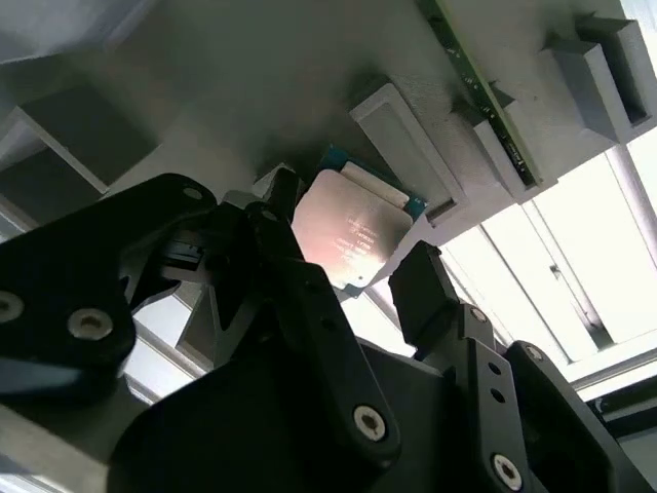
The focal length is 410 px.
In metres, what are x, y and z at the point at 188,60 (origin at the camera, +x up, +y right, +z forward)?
(0.066, -0.050, 0.144)

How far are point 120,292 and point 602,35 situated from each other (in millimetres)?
147

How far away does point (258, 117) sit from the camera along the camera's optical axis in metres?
0.154

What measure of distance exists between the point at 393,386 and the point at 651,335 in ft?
0.684

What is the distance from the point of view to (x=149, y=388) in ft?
0.819

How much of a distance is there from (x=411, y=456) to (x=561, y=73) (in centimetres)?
13.9

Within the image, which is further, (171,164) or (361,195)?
(171,164)

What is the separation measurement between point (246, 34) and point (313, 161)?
2.00 inches

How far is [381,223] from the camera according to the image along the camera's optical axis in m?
0.147

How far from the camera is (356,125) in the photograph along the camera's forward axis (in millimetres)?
154

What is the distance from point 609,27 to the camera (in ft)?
0.394

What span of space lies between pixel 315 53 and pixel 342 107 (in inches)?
0.82

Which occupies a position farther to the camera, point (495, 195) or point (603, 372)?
point (603, 372)

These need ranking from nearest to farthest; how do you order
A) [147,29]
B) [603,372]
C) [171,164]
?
[147,29], [171,164], [603,372]

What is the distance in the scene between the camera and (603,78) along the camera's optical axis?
121mm

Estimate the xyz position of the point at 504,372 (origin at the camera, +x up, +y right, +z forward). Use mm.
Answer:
(-29, 40, 91)

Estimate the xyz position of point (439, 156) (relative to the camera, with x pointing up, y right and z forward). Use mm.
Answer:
(32, 41, 149)

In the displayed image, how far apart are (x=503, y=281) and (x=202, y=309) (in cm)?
14.5

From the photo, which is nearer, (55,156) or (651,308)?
(55,156)

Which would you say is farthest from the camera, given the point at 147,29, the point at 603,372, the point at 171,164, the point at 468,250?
the point at 603,372

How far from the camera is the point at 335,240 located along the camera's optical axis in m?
0.149

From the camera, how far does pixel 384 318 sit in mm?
213

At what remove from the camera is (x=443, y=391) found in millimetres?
86
